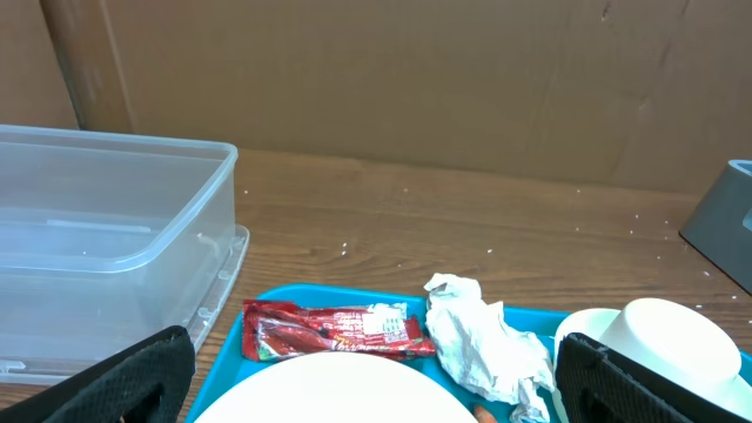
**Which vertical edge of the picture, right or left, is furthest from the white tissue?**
left

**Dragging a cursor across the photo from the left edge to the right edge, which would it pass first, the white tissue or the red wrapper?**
the red wrapper

